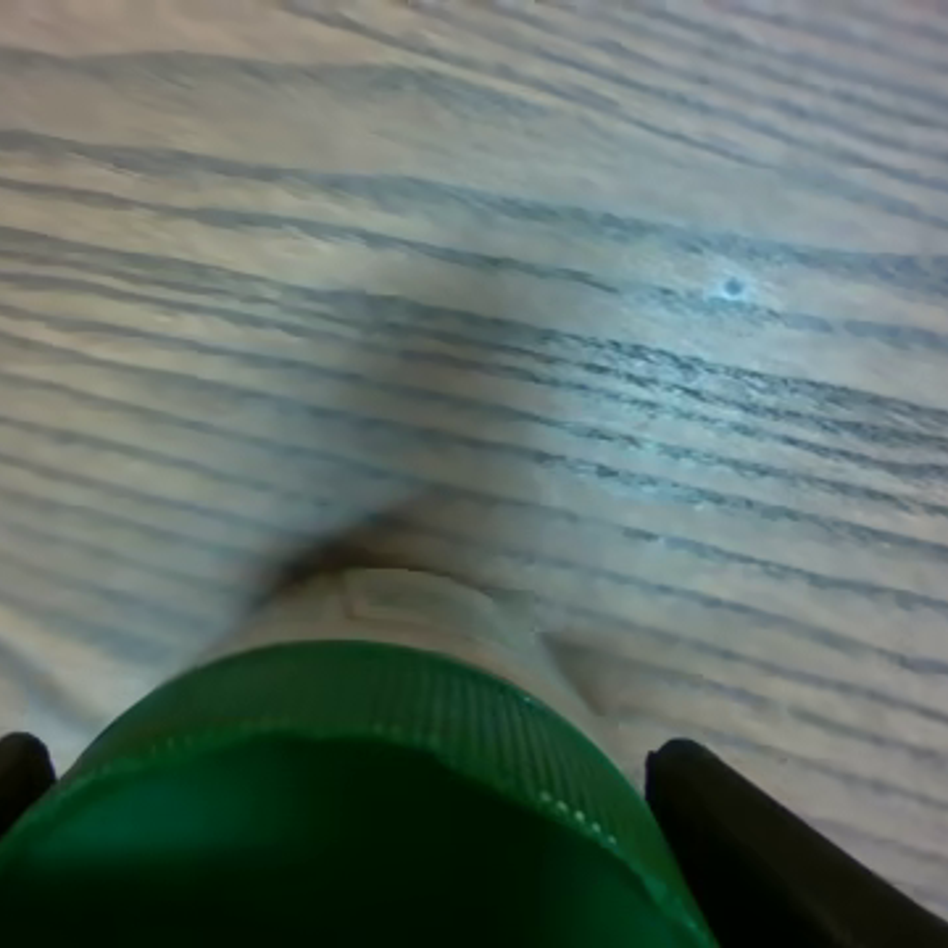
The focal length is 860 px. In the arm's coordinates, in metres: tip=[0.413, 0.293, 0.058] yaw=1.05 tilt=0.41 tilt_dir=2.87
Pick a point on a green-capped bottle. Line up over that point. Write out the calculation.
Green-capped bottle: at (343, 775)
Going straight down, the gripper lands at: (356, 784)
Offset right in the image ~ 0.002 m
Offset up in the image ~ 0.013 m
Image right, in the arm's axes = (cos(yaw), sin(yaw)) = (cos(1.05), sin(1.05)) = (0.498, 0.867)
Image up, in the arm's axes = (-sin(yaw), cos(yaw)) = (-0.867, 0.498)
Move = offset right * image right + offset up * image up = 0.002 * (0.498, 0.867) + 0.013 * (-0.867, 0.498) = (-0.010, 0.008) m
Goal = tip + move = (0.413, 0.293) + (-0.010, 0.008) = (0.403, 0.301) m
Distance to move = sqrt((-0.010)**2 + 0.008**2) = 0.013 m
Lined up to begin with (within 0.02 m)? 0.013 < 0.02, so yes
